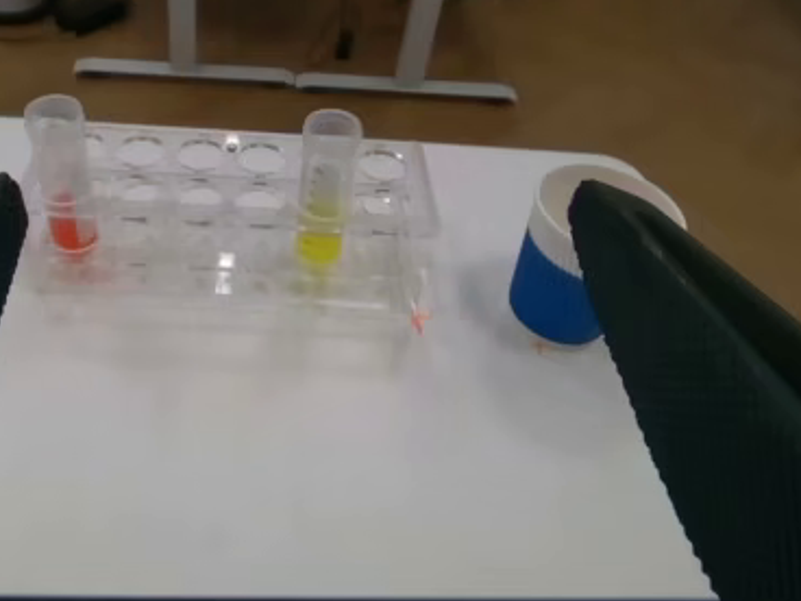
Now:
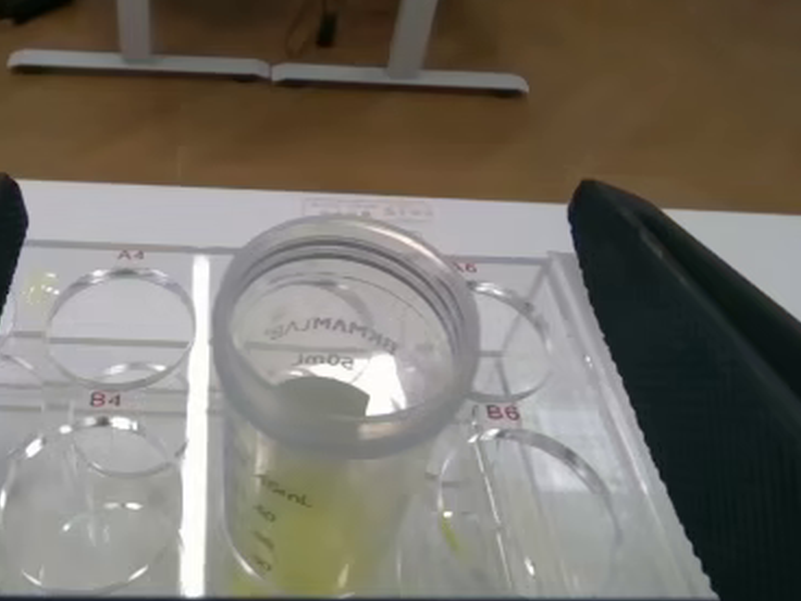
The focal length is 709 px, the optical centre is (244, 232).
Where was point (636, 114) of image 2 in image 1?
[609, 121]
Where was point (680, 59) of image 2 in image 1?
[653, 74]
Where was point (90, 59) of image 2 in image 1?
[143, 67]
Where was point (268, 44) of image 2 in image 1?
[294, 56]
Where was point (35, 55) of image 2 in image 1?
[96, 62]
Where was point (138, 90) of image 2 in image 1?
[183, 93]
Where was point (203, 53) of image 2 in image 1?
[238, 63]
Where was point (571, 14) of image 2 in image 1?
[560, 33]
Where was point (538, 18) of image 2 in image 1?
[531, 37]
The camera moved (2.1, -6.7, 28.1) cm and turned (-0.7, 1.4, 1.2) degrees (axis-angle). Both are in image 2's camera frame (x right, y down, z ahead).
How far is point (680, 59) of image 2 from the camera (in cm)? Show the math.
In image 1: (653, 74)
Lens distortion: small
Without the rotation = (653, 74) rotated by (0.7, -1.4, -1.2) degrees = (628, 59)
Parallax in x = 628 - 680 = -52 px
Pixels from centre = 628 - 244 = 384 px
Depth = (focal length * move right - pixels from centre * move ahead) / parallax = (709 * 2.1 - 384 * 28.1) / (-52) = (1488.9 - 10790.4) / (-52) = -9301.5 / (-52) = 178.9 cm
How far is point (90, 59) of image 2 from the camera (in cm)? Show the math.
In image 1: (143, 67)
Lens distortion: small
Without the rotation = (143, 67) rotated by (0.7, -1.4, -1.2) degrees = (121, 60)
Parallax in x = 121 - 90 = 31 px
Pixels from centre = 121 - 244 = -123 px
Depth = (focal length * move right - pixels from centre * move ahead) / parallax = (709 * 2.1 - (-123) * 28.1) / 31 = (1488.9 - (-3456.3)) / 31 = 4945.2 / 31 = 159.5 cm
